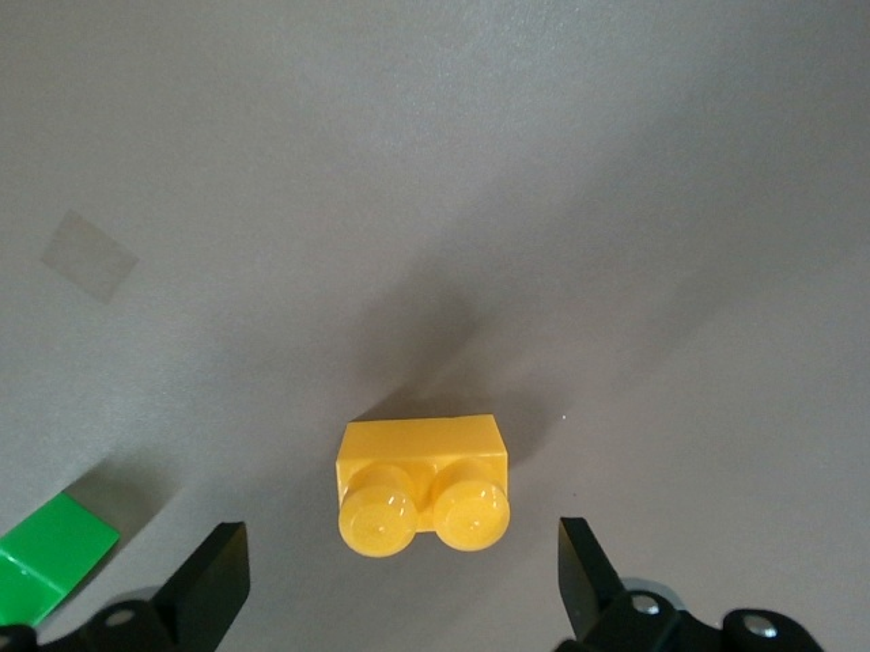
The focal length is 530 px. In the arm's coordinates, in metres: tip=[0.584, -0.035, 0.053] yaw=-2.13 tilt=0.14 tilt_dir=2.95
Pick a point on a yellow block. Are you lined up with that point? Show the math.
Yellow block: at (412, 476)
Going straight down, the gripper lands at: (406, 512)
Offset right in the image ~ 0.002 m
Offset up in the image ~ 0.002 m
Image right, in the arm's axes = (cos(yaw), sin(yaw)) = (cos(-2.13), sin(-2.13)) = (-0.531, -0.848)
Image up, in the arm's axes = (-sin(yaw), cos(yaw)) = (0.848, -0.531)
Move = offset right * image right + offset up * image up = 0.002 * (-0.531, -0.848) + 0.002 * (0.848, -0.531) = (0.001, -0.003) m
Target = tip + move = (0.584, -0.035) + (0.001, -0.003) = (0.585, -0.038) m
Length of the move = sqrt(0.001**2 + (-0.003)**2) = 0.003 m
Lined up (within 0.02 m)? 0.003 < 0.02, so yes
